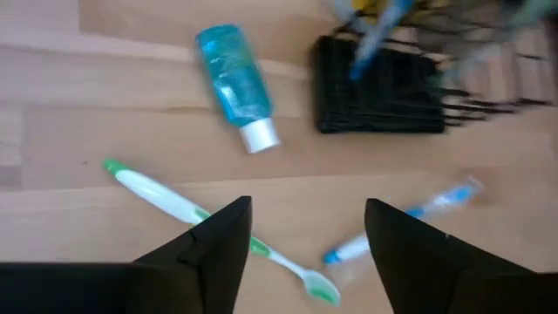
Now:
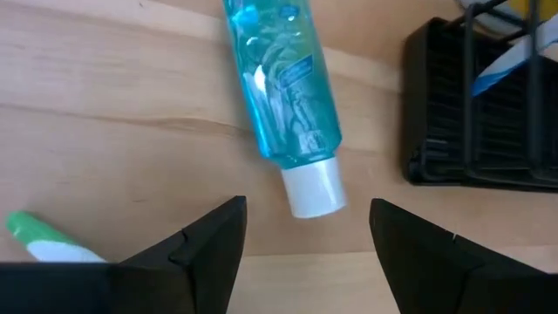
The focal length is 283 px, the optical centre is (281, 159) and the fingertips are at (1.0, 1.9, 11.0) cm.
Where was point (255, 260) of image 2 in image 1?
[230, 181]
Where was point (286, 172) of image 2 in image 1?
[241, 129]
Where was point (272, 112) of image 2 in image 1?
[231, 97]
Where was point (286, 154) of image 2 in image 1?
[242, 118]
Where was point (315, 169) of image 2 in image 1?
[257, 124]
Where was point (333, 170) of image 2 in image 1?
[268, 124]
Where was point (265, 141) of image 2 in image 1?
[229, 112]
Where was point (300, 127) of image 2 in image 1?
[247, 103]
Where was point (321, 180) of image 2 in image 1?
[261, 130]
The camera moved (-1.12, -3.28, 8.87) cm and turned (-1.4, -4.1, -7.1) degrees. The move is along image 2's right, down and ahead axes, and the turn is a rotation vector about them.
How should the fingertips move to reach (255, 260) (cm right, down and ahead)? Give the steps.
Same point in image 1: (230, 181)
Lens distortion: small
Without the rotation = (230, 181) rotated by (1.4, 4.1, 7.1) degrees = (249, 169)
Parallax in y = 169 - 260 = -91 px
Pixels from centre = 169 - 159 = 10 px
Depth = (focal length * move down - pixels from centre * move ahead) / parallax = (283 * (-3.28) - 10 * 8.87) / (-91) = (-928.24 - 88.7) / (-91) = -1016.94 / (-91) = 11.2 cm
Right of the camera = (x - centre x) * depth / focal length = (255 - 281) * 11.2 / 283 = -1.0 cm
Down from the camera = (y - centre y) * depth / focal length = (260 - 159) * 11.2 / 283 = 4.0 cm
From the fingertips = (right, down, depth) - fingertips = (-1.0, 4.0, 11.2) - (1.0, 1.9, 11.0) = (-2.0, 2.1, 0.2) cm
Between the fingers? no
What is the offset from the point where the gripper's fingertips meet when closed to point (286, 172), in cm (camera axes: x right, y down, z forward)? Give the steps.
Same point in image 1: (241, 129)
Lens distortion: small
Without the rotation = (241, 129) rotated by (1.4, 4.1, 7.1) degrees = (266, 119)
Parallax in y = 119 - 172 = -53 px
Pixels from centre = 119 - 159 = -40 px
Depth = (focal length * move down - pixels from centre * move ahead) / parallax = (283 * (-3.28) - (-40) * 8.87) / (-53) = (-928.24 - (-354.8)) / (-53) = -573.44 / (-53) = 10.8 cm
Right of the camera = (x - centre x) * depth / focal length = (286 - 281) * 10.8 / 283 = 0.2 cm
Down from the camera = (y - centre y) * depth / focal length = (172 - 159) * 10.8 / 283 = 0.5 cm
From the fingertips = (right, down, depth) - fingertips = (0.2, 0.5, 10.8) - (1.0, 1.9, 11.0) = (-0.8, -1.4, -0.2) cm
Between the fingers? maybe
